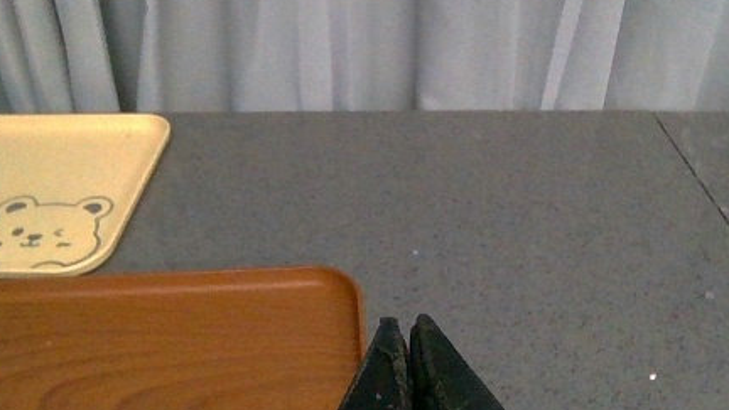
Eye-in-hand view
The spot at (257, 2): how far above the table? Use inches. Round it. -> 5
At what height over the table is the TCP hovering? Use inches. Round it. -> 10
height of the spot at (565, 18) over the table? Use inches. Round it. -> 4
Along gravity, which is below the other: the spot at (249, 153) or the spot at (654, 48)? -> spot at (249, 153)
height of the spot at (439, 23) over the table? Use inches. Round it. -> 4
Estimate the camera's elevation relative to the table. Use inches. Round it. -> 13
